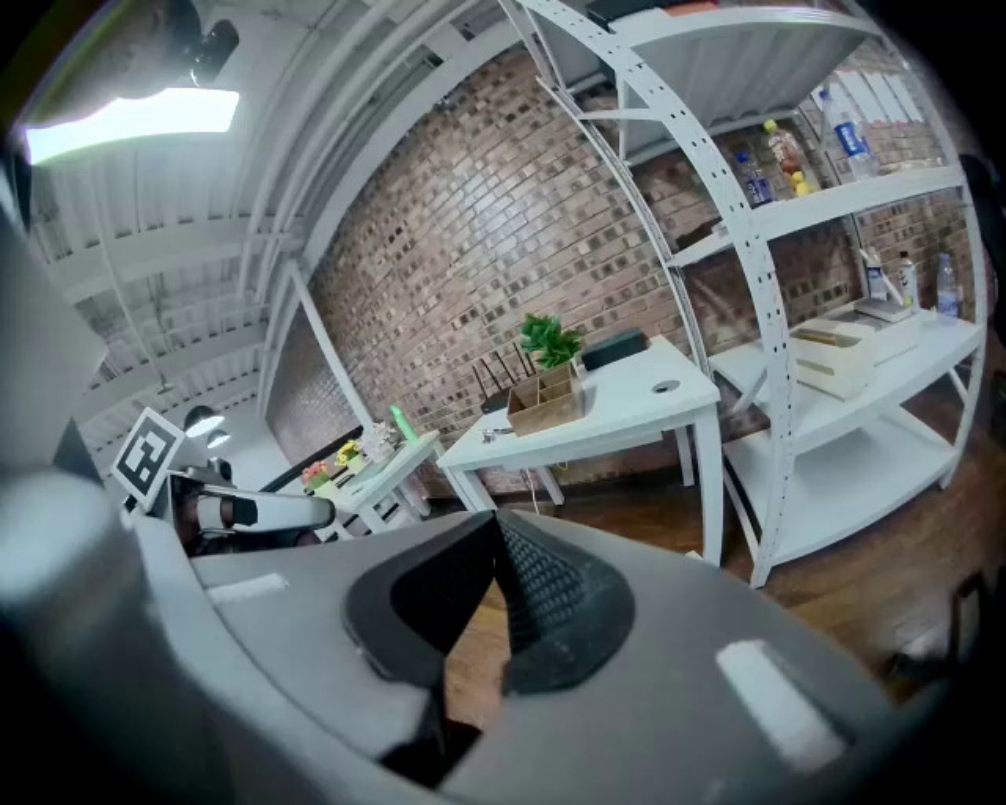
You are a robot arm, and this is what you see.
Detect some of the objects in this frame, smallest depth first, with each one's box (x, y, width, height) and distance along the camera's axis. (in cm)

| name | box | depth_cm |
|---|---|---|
| wooden compartment box | [508, 363, 77, 74] | 62.2 |
| green potted plant | [520, 314, 62, 55] | 75.3 |
| black box | [582, 329, 66, 42] | 76.3 |

